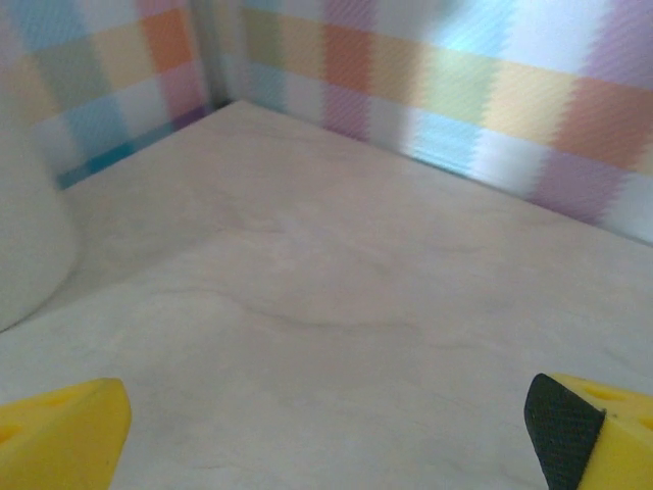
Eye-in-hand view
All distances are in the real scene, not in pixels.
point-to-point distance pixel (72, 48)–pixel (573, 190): 717 millimetres
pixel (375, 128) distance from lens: 631 millimetres
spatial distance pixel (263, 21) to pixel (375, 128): 254 millimetres
